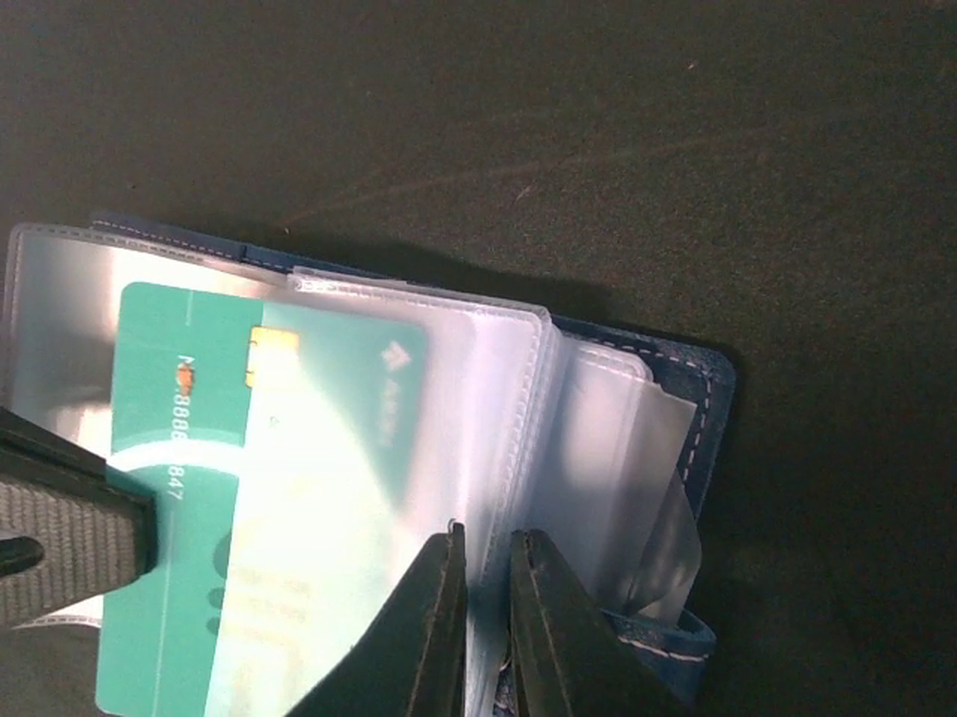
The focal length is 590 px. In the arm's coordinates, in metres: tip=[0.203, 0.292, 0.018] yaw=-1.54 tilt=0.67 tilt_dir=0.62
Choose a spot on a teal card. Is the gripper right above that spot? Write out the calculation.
Teal card: at (178, 441)
Going straight down, the gripper lands at: (489, 563)
Error right in the picture ≈ -0.052 m
Error up in the picture ≈ 0.020 m
Picture right, in the arm's axes = (cos(yaw), sin(yaw)) = (cos(-1.54), sin(-1.54)) = (0.031, -1.000)
Picture up, in the arm's axes = (-sin(yaw), cos(yaw)) = (1.000, 0.031)
Move = error right * picture right + error up * picture up = -0.052 * (0.031, -1.000) + 0.020 * (1.000, 0.031) = (0.018, 0.053) m
Goal = tip + move = (0.203, 0.292) + (0.018, 0.053) = (0.221, 0.345) m
Distance to move = sqrt(0.018^2 + 0.053^2) = 0.056 m
Lined up (within 0.02 m)? 0.056 >= 0.02, so no
